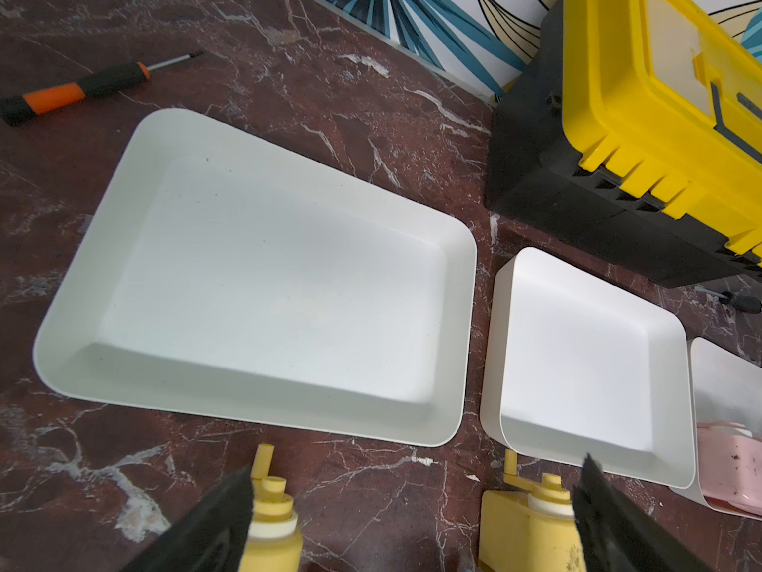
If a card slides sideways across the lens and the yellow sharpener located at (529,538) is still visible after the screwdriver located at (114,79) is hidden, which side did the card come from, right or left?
left
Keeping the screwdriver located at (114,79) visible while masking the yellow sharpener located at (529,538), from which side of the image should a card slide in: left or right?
right
